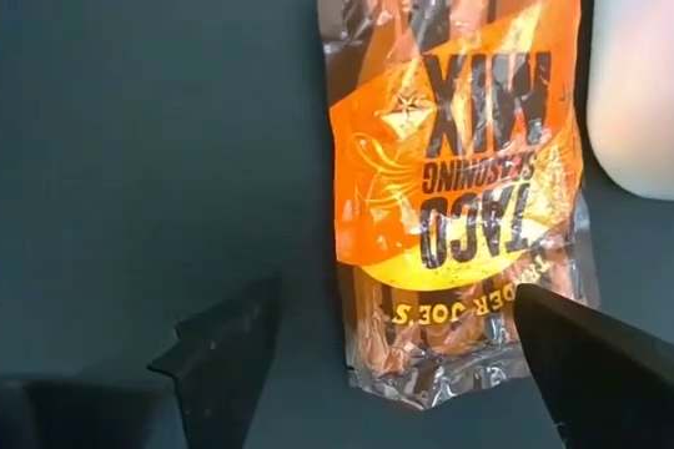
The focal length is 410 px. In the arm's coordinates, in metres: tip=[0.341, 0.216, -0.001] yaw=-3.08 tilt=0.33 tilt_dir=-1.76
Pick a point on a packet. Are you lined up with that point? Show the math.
Packet: pixel (463, 222)
Where the gripper would land: (403, 294)
Error right in the image: about 0.012 m
Error up in the image: about 0.020 m
Image right, in the arm's axes = (cos(yaw), sin(yaw)) = (cos(-3.08), sin(-3.08)) = (-0.998, -0.062)
Image up, in the arm's axes = (-sin(yaw), cos(yaw)) = (0.062, -0.998)
Move = error right * image right + error up * image up = 0.012 * (-0.998, -0.062) + 0.020 * (0.062, -0.998) = (-0.011, -0.021) m
New position = tip + move = (0.341, 0.216) + (-0.011, -0.021) = (0.330, 0.195) m
Length of the move = sqrt((-0.011)^2 + (-0.021)^2) = 0.024 m
Lined up (within 0.02 m)? 0.024 >= 0.02, so no
